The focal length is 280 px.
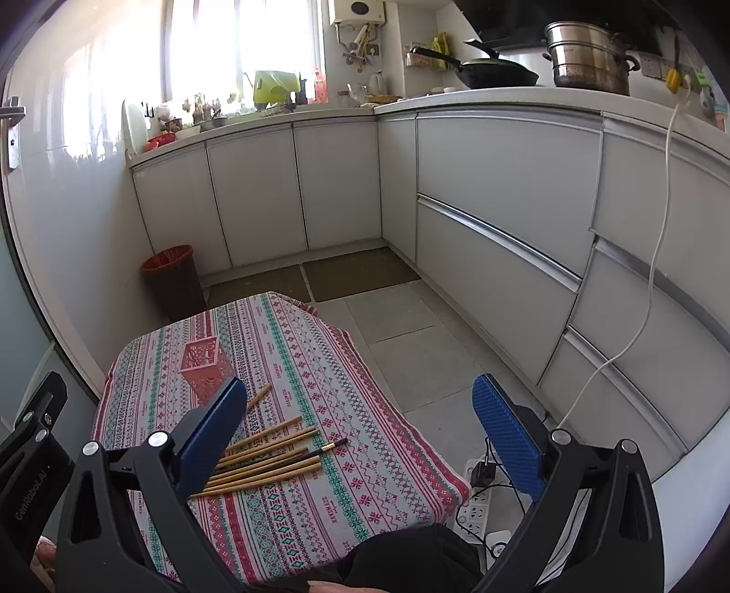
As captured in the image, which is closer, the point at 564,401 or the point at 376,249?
the point at 564,401

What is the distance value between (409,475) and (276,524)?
19.4 centimetres

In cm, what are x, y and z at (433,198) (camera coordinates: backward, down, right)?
(-91.9, -36.2, 25.5)

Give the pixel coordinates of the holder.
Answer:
(205, 367)

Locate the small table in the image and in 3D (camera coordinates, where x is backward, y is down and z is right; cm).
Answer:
(393, 456), at (-35.4, 22.1, 4.6)

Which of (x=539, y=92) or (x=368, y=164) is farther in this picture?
(x=368, y=164)

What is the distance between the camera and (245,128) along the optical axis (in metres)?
0.980

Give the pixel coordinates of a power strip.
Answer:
(477,511)

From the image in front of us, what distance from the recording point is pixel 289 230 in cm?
131.9

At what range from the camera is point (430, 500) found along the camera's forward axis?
29.3 cm

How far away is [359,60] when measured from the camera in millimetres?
1319

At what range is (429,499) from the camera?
0.294 m

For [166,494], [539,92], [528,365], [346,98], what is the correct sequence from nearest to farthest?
[166,494], [539,92], [528,365], [346,98]

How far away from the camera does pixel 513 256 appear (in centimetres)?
62.4

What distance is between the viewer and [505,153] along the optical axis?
1.756 ft

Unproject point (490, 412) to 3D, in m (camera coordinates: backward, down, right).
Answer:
(-0.092, 0.042, 0.049)

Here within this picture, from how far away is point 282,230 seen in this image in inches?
51.53

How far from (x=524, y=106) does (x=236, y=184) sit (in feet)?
3.790

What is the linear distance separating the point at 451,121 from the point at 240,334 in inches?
32.22

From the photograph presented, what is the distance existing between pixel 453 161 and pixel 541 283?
0.448 meters
